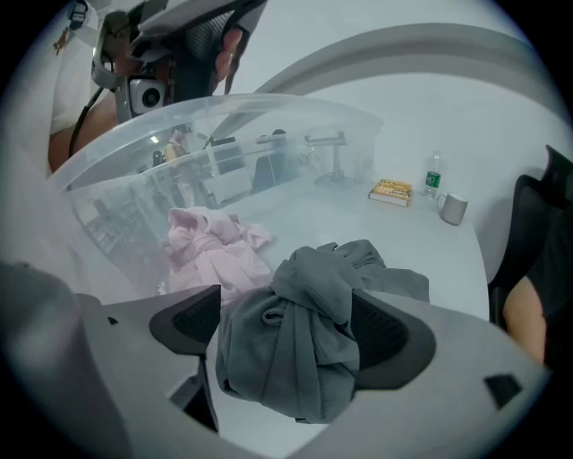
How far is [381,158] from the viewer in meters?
0.584

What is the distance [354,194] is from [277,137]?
43.4 centimetres

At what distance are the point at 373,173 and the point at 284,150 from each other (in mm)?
517

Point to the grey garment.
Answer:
(303,327)

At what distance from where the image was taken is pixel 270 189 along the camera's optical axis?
625 mm

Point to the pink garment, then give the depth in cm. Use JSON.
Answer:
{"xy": [211, 251], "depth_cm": 26.0}

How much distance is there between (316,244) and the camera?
1.166 feet

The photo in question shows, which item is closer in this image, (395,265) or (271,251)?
(395,265)

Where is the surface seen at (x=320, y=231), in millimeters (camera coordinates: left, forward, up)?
(-110, 398, -20)

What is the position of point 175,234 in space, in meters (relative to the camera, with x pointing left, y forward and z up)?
(0.226, 0.241, -0.020)

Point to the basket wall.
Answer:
(223, 134)

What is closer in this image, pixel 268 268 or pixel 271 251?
pixel 268 268

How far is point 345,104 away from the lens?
57.1 cm

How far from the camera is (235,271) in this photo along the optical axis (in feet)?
0.774

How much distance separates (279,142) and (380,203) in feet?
1.647

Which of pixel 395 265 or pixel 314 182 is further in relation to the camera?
pixel 314 182

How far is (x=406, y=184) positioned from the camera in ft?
1.725

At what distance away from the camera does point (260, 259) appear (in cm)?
28.9

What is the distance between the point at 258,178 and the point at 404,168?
72.1cm

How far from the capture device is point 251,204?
573 mm
